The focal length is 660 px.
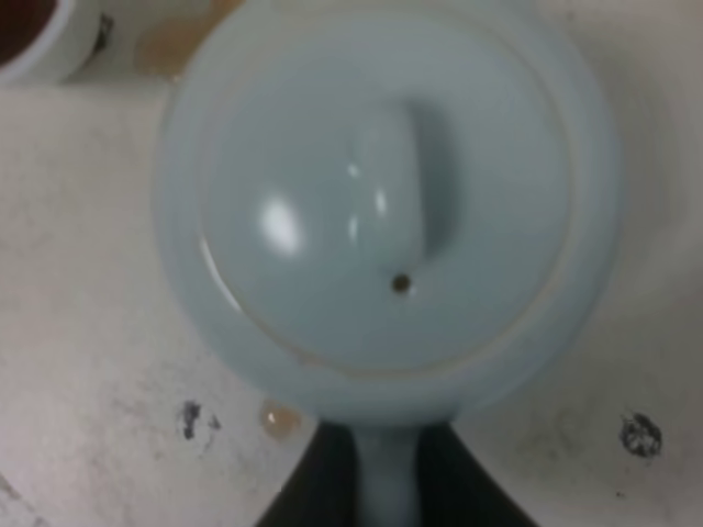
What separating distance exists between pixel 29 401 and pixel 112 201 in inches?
2.13

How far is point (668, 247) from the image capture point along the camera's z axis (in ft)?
0.52

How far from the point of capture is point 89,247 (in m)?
0.17

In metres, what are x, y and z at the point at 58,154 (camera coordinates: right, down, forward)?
(-0.073, -0.029, 0.168)

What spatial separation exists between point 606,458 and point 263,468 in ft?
0.27

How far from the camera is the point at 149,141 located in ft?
0.55

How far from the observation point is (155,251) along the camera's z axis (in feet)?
0.55

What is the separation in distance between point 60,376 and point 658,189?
153 mm

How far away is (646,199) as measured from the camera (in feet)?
0.52

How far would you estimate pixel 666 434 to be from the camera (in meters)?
0.16

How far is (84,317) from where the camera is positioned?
0.17 meters

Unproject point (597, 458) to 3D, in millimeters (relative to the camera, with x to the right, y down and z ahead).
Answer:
(58, 45, 158)

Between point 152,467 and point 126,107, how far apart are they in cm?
9.0

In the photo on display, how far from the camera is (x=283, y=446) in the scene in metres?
0.16

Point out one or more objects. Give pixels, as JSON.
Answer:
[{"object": "round lid", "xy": [385, 209]}]
